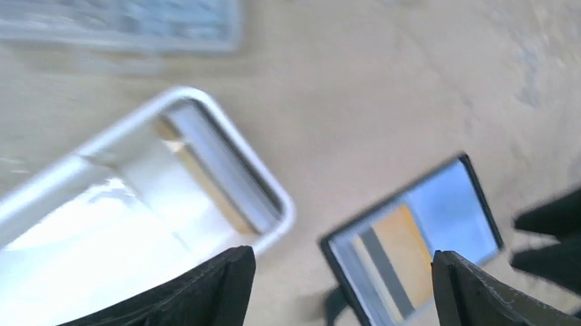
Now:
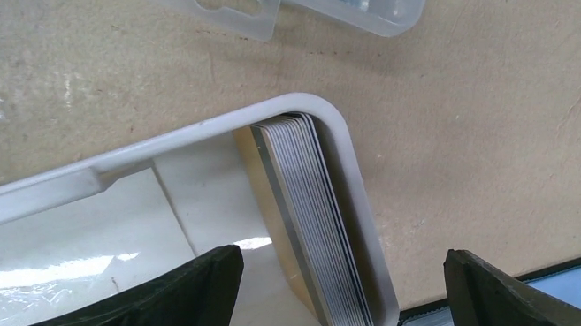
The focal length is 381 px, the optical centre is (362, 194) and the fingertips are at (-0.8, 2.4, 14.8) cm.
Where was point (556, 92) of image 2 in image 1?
[376, 51]
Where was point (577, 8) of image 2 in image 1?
out of view
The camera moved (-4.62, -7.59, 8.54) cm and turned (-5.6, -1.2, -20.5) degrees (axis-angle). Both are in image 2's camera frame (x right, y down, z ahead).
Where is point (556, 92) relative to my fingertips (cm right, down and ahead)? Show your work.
Match in image 1: (376, 51)
Lens distortion: small
Corrected for the turn = (376, 51) rotated by (5.6, 1.2, 20.5) degrees = (443, 23)
Parallax in x = 443 − 556 = -113 px
Pixels from centre = 443 − 362 = 81 px
Depth = (focal length × move right − pixels from centre × move ahead) ÷ parallax = (381 × (-4.62) − 81 × 8.54) ÷ (-113) = (-1760.22 − 691.74) ÷ (-113) = -2451.96 ÷ (-113) = 21.7 cm
Right of the camera ≈ 11.2 cm
Down from the camera ≈ -5.9 cm
Offset = (right, down, depth) − fingertips = (11.2, -5.9, 21.7) − (-0.8, 2.4, 14.8) = (12.0, -8.3, 6.9) cm
Would the fingertips close on that exact spot? no
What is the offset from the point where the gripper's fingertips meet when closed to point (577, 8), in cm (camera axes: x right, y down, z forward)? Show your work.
Match in image 1: out of view, so can't triangulate
Depth by eye ≈ 20.1 cm
Right of the camera ≈ 11.5 cm
Down from the camera ≈ -9.9 cm
Offset = (right, down, depth) − fingertips = (11.5, -9.9, 20.1) − (-0.8, 2.4, 14.8) = (12.3, -12.3, 5.3) cm
Would the fingertips close on that exact spot? no
